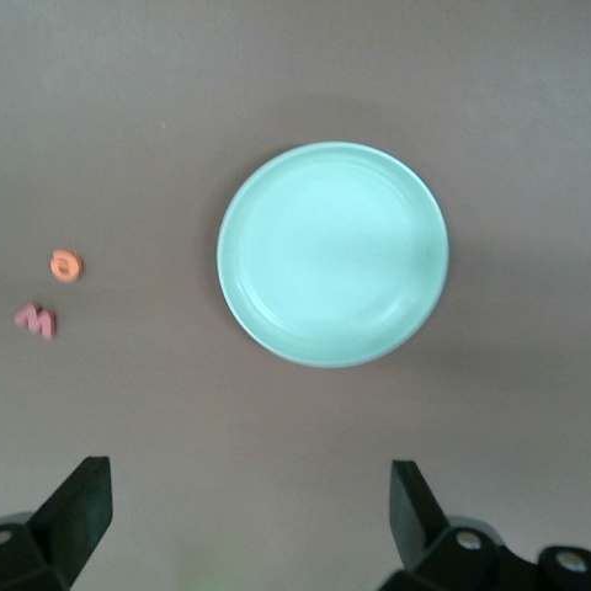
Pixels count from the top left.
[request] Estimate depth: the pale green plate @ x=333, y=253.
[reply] about 43.0 cm
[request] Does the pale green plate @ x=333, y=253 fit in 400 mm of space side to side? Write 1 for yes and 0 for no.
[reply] 1
